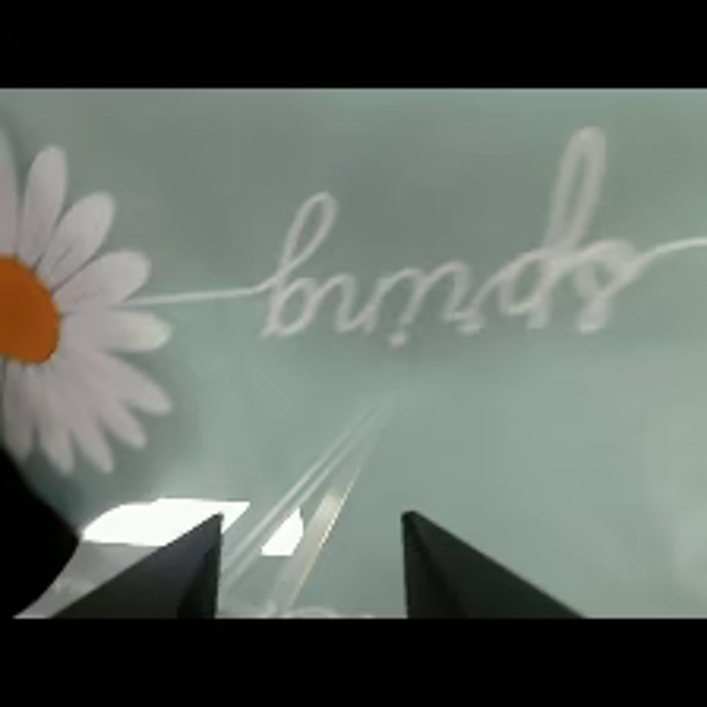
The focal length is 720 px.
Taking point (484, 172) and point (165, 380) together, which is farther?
point (165, 380)

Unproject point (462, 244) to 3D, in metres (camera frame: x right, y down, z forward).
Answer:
(0.039, -0.037, 0.180)

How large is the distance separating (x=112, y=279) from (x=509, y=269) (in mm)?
122

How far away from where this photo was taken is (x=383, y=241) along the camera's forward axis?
0.188 meters

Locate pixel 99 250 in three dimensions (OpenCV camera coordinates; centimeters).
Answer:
(-6.5, -4.5, 22.6)

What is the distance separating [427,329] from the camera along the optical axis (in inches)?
7.58

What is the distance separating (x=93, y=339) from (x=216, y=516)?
82 millimetres

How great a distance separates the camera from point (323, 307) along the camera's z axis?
0.664 feet

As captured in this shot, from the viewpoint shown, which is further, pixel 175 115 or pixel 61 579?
pixel 61 579

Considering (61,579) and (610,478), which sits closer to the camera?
(610,478)

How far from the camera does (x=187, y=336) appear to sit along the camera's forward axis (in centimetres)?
22.5

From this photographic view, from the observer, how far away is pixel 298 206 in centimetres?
19.4

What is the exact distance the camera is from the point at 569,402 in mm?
183

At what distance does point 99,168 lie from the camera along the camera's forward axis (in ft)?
0.706

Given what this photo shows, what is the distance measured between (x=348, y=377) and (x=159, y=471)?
84 mm

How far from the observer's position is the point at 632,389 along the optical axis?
0.175 meters

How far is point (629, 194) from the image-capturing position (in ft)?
0.525

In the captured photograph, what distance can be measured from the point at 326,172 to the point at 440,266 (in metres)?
0.038

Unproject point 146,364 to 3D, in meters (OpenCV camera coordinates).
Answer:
(-0.052, -0.009, 0.236)

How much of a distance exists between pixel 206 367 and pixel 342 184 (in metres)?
0.074

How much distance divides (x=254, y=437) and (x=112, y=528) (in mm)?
80
